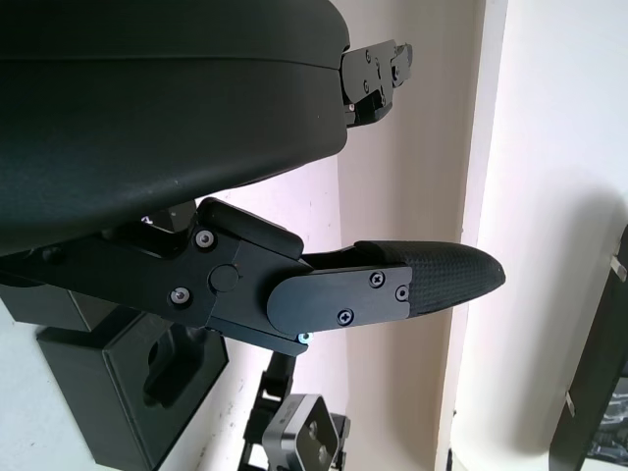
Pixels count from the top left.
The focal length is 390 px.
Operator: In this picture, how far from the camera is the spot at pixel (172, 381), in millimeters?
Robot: Maybe 193 mm.
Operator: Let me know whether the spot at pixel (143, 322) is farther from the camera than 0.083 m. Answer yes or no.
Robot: yes
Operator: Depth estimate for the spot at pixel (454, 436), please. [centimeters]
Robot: 97.0 cm.
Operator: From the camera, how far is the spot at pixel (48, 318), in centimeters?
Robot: Somewhere near 13.4 cm.
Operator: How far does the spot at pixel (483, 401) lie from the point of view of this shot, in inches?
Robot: The spot at pixel (483, 401) sits about 35.6 in away.
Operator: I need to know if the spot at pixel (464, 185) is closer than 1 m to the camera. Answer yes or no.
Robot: yes
